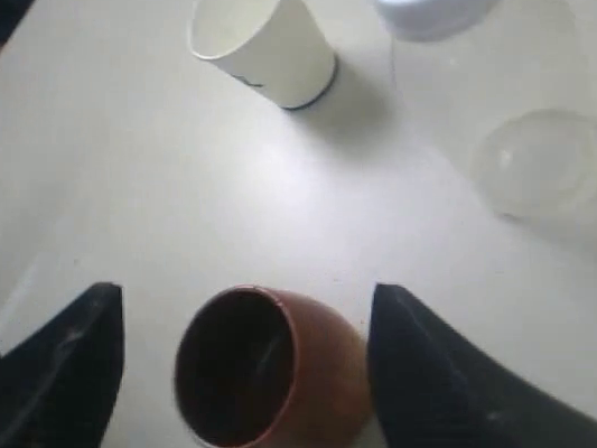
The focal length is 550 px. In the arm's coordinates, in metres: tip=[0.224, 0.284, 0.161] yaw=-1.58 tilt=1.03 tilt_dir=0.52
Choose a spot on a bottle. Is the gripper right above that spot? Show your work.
Bottle: pixel (488, 57)
Spot straight below the gripper: (496, 394)
Offset right in the picture ≈ 0.049 m
Offset up in the picture ≈ 0.081 m
Picture right, in the arm's axes = (cos(yaw), sin(yaw)) = (cos(-1.58), sin(-1.58)) = (-0.009, -1.000)
Picture up, in the arm's axes = (-sin(yaw), cos(yaw)) = (1.000, -0.009)
Move = offset right × picture right + offset up × picture up = 0.049 × (-0.009, -1.000) + 0.081 × (1.000, -0.009) = (0.081, -0.050) m
Goal = tip + move = (0.224, 0.284) + (0.081, -0.050) = (0.305, 0.234) m
Length of the move = √(0.081² + (-0.050)²) = 0.095 m
Lined up (within 0.02 m)? 0.095 ≥ 0.02, so no
